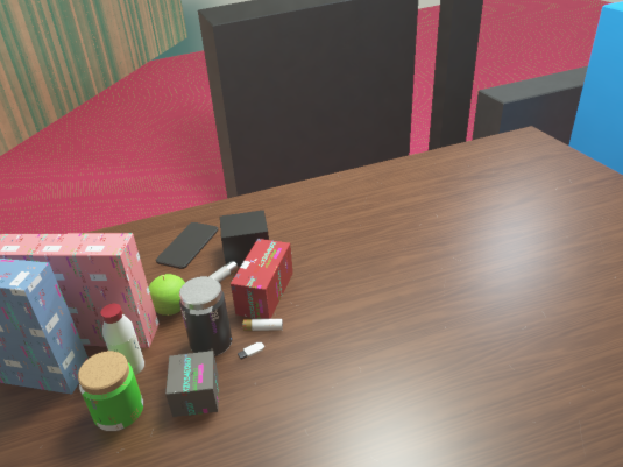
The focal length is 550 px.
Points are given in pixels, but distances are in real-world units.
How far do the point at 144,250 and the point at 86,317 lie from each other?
0.915ft

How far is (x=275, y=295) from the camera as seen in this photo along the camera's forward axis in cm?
94.4

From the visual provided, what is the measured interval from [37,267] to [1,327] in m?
0.11

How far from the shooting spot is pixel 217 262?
107.2cm

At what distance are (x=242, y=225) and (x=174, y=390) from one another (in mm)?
384

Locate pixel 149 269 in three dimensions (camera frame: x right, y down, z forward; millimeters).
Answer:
(-323, 72, 1063)

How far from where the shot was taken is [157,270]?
105.9 centimetres

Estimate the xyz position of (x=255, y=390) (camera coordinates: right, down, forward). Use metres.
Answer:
(-0.084, 0.235, 0.811)

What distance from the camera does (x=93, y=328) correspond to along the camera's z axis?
871 mm

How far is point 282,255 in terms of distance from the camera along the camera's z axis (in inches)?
37.88

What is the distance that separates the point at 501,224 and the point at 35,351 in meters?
0.88

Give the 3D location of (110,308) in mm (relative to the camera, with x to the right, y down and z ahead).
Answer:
(-302, 112, 791)

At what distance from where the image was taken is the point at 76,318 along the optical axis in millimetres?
860

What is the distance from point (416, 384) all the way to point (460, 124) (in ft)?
5.57

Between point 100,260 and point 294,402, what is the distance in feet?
1.16

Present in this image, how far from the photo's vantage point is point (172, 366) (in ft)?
2.58

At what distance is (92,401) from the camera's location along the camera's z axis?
0.71 meters

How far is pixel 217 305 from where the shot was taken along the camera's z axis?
819 mm
